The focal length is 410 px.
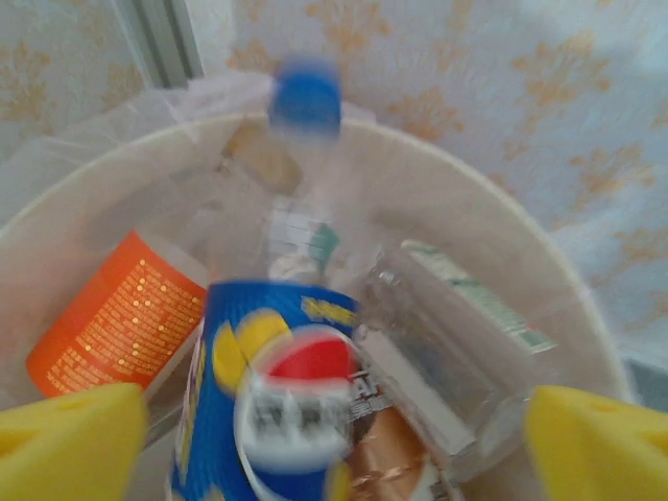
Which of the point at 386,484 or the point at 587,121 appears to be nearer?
the point at 386,484

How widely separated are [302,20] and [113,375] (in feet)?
0.843

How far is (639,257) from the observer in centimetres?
35.9

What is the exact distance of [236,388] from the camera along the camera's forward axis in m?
0.118

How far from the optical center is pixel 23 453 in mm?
62

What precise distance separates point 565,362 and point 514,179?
0.204 meters

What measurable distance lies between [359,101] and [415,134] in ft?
0.175

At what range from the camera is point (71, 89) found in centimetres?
27.9

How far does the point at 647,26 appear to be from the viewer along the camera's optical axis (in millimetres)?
222

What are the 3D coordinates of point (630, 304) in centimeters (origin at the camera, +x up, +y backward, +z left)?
(-5.4, -41.4, -30.7)

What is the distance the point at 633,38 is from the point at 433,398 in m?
0.227

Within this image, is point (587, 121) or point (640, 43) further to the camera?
point (587, 121)

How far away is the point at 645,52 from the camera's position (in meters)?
0.232

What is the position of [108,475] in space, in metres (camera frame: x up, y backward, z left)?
(-0.044, -0.081, 0.044)

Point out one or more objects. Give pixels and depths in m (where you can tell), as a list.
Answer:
- blue-capped bottle [305,99]
- blue-labelled bottle [262,387]: 0.119 m
- orange-labelled bottle [116,325]: 0.178 m

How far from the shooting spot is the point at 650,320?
16.68 inches

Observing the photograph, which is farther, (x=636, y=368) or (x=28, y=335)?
(x=636, y=368)

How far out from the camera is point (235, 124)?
21.2 centimetres
